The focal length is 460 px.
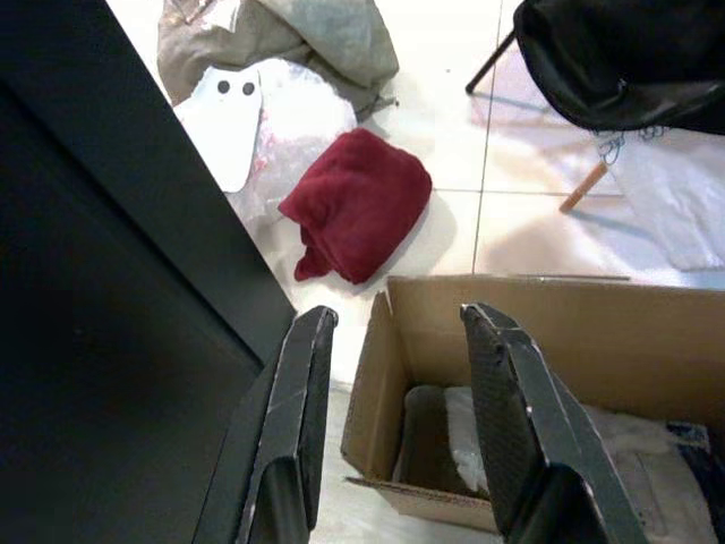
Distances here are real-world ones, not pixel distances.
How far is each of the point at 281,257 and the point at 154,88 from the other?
553 mm

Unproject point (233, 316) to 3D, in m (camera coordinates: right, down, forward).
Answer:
(-0.202, 0.073, 0.703)

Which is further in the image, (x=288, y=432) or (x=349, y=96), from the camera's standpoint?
(x=349, y=96)

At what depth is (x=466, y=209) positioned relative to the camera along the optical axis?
1030 millimetres

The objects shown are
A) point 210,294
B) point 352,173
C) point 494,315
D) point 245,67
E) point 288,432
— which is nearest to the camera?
point 288,432

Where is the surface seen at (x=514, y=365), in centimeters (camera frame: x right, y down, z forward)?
(2.5, 1.7, 7.9)

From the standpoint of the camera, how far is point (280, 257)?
103.1 cm

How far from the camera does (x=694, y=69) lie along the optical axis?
0.49 metres

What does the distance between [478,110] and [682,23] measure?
749 millimetres

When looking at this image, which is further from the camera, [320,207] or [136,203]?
[320,207]

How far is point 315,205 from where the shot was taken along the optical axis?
90.3 cm

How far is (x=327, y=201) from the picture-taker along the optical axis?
901 mm

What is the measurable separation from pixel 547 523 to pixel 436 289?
393 mm

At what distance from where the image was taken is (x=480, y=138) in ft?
3.77

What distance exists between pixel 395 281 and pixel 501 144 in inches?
31.13

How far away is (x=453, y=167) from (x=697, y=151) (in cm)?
56.3

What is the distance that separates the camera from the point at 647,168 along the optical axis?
64.8cm

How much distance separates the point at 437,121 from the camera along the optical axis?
121.0cm

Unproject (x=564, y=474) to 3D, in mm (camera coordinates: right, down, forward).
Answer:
(28, 29, 64)

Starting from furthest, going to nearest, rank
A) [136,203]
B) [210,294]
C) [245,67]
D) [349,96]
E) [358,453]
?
[349,96] → [245,67] → [210,294] → [136,203] → [358,453]

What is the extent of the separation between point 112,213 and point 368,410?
326 mm

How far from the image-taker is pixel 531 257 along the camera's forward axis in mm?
930

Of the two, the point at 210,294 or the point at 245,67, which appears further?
the point at 245,67
